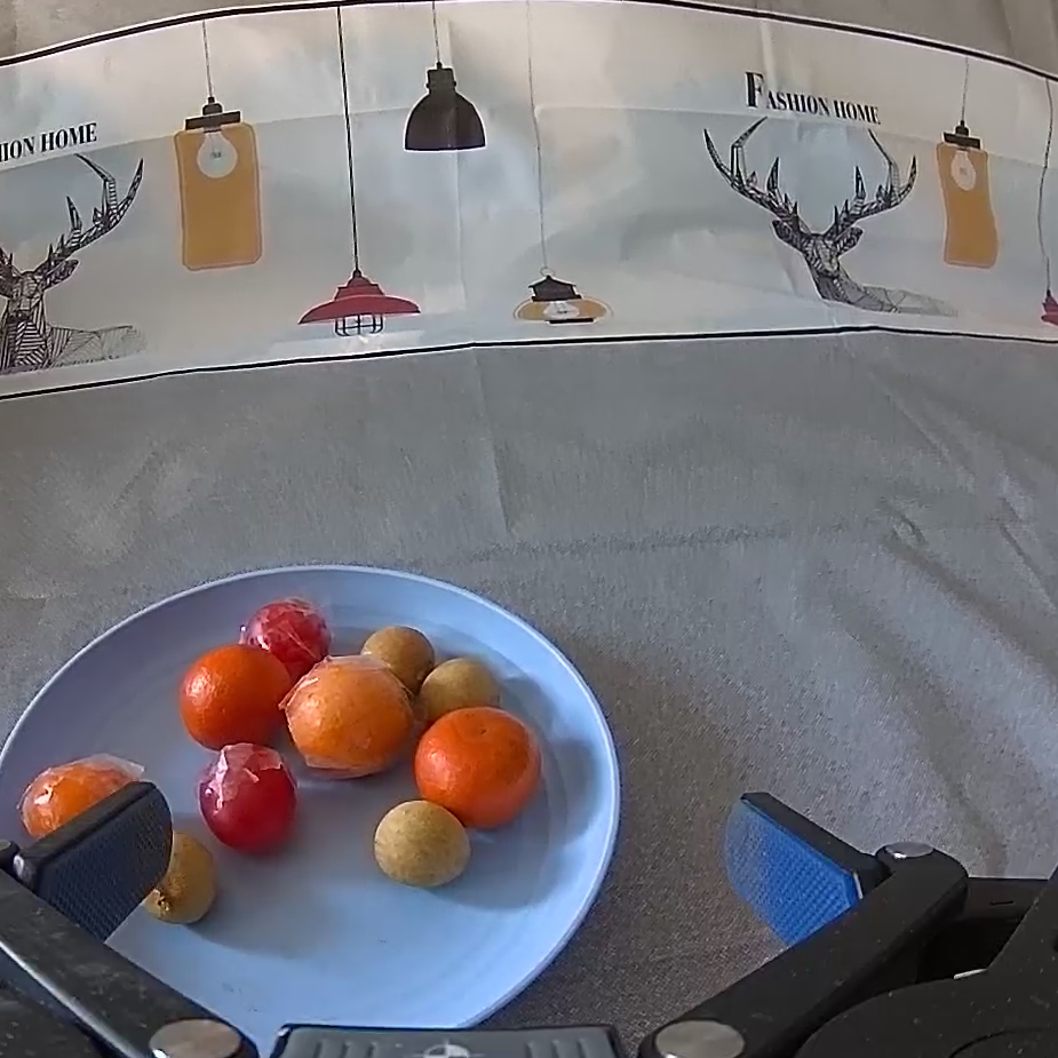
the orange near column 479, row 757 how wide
approx. 3.7 cm

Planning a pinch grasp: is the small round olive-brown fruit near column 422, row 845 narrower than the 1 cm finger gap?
no

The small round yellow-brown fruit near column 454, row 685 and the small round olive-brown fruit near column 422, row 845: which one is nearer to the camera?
the small round olive-brown fruit

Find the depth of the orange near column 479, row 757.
approx. 24.8 cm

